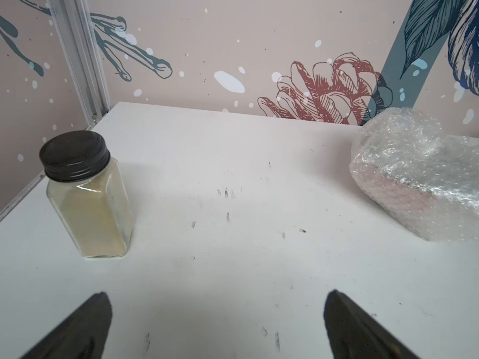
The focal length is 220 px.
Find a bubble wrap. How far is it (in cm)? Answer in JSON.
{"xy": [459, 191], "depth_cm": 20.2}
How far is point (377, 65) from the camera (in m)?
0.407
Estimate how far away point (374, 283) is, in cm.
20.8
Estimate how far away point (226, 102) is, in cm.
46.0
